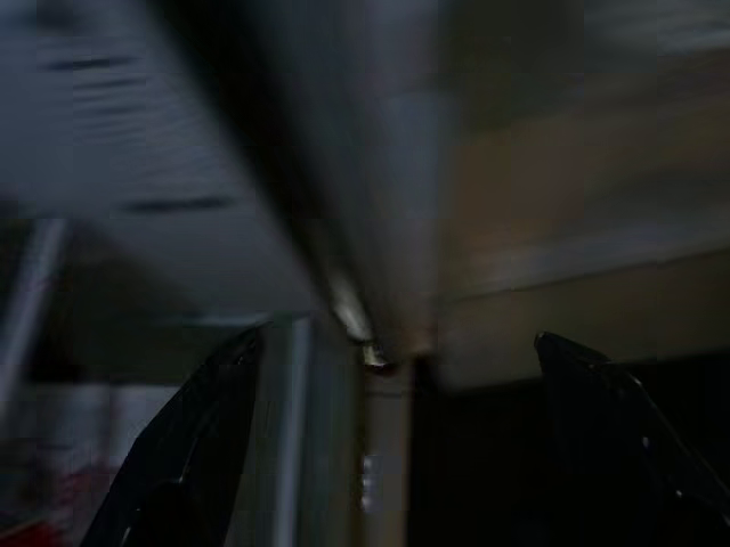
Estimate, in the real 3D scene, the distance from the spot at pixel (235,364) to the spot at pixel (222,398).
1.0 centimeters
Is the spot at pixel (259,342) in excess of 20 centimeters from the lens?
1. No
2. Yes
1
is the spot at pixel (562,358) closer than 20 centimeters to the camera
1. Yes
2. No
1
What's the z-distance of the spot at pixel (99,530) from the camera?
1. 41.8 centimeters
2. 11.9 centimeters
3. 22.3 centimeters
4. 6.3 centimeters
4
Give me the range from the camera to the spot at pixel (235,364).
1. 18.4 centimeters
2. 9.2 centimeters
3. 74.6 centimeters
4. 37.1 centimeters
2
